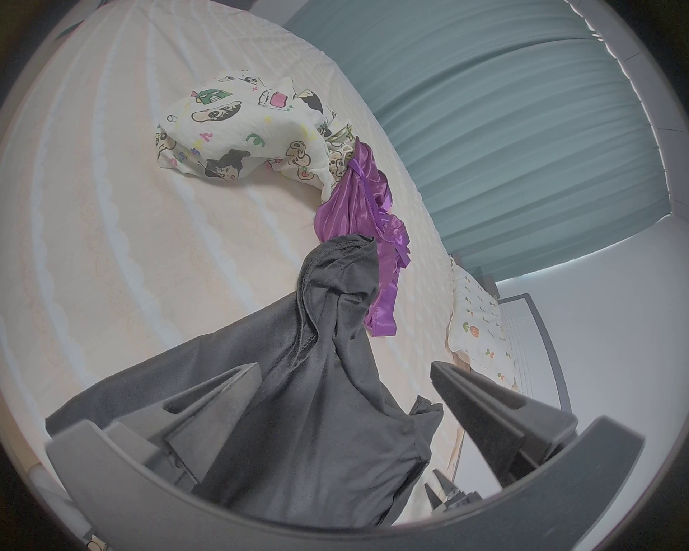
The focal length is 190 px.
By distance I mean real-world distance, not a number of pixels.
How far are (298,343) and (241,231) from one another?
0.436 ft

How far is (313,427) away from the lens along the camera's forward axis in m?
0.166

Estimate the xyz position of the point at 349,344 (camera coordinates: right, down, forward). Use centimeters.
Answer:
(0.7, 8.9, 23.2)

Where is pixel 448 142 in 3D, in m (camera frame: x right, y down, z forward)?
(0.730, -0.934, 1.023)

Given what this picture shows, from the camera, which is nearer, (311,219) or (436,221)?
(311,219)

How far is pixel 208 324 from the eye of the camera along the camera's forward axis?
0.442 ft

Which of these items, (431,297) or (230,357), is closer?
(230,357)

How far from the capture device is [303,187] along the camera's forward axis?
0.268 m

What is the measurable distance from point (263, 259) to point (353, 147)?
0.816 ft

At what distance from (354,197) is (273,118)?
0.140 meters

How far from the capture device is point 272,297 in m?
0.187

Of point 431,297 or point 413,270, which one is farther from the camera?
point 431,297

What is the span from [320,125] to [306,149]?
0.229 feet

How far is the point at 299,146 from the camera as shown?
179 millimetres

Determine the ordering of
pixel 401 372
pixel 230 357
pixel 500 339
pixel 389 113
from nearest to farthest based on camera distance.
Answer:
pixel 230 357
pixel 401 372
pixel 500 339
pixel 389 113

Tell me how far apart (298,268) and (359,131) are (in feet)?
2.014

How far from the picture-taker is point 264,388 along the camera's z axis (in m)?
0.147

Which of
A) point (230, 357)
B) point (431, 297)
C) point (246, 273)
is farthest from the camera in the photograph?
point (431, 297)

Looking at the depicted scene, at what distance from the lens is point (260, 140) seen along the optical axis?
0.148m

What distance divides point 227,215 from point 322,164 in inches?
4.81

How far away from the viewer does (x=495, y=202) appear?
3.456 ft

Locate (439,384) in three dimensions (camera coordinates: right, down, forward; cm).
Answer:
(4.9, 5.6, 8.1)

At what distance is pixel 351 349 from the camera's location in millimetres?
232
